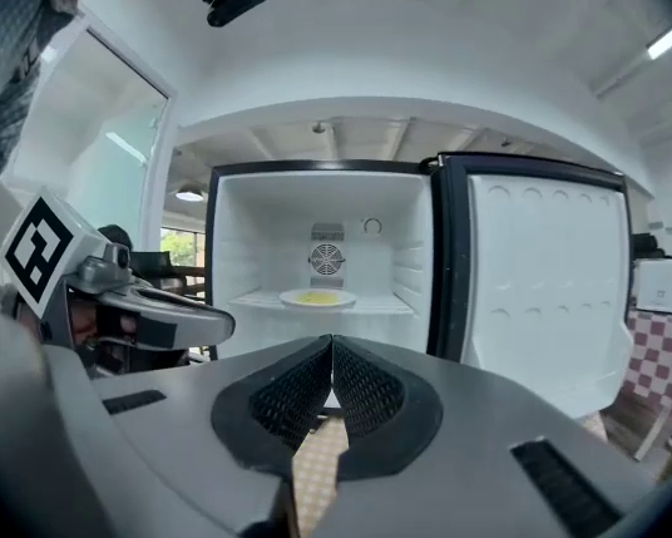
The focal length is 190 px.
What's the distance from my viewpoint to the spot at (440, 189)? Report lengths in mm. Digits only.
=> 249
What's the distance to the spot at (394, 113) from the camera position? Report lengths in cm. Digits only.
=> 108.4
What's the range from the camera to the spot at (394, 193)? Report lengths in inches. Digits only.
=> 13.2
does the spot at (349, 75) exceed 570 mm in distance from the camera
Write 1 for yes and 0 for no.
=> 1
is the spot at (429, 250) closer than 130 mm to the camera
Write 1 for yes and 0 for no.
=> 0
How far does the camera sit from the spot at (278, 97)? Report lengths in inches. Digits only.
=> 38.4
